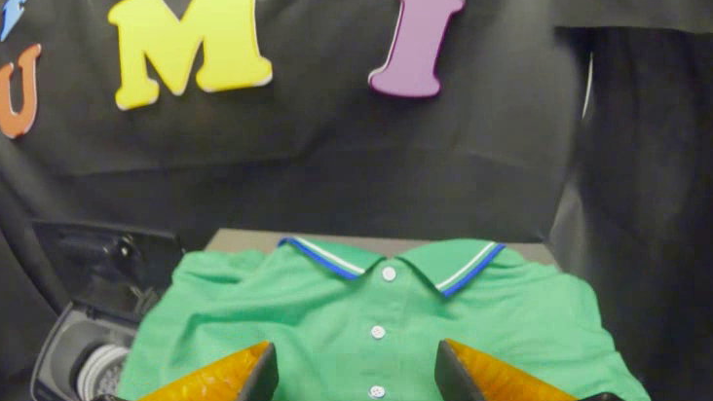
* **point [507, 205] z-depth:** 68 cm
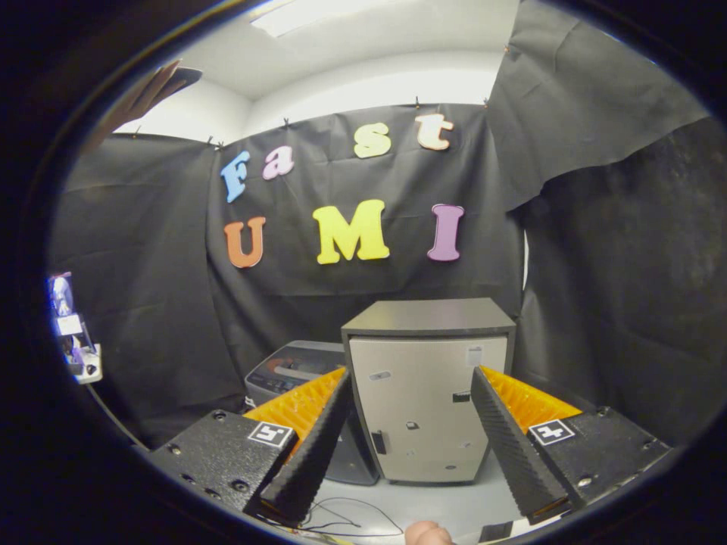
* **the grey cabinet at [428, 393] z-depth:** 55 cm
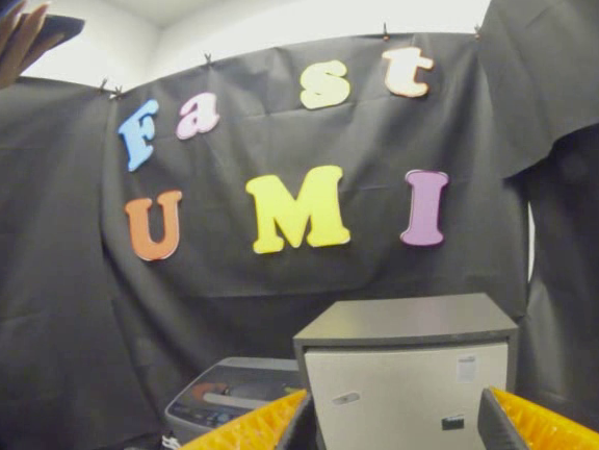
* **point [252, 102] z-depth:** 65 cm
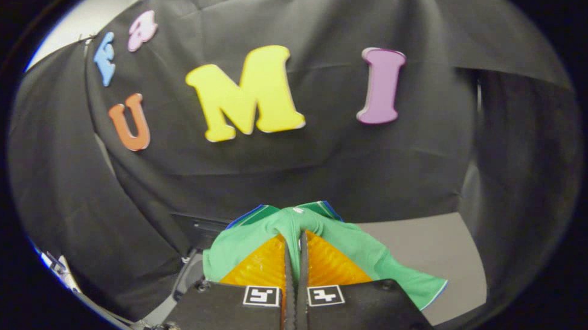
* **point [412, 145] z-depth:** 61 cm
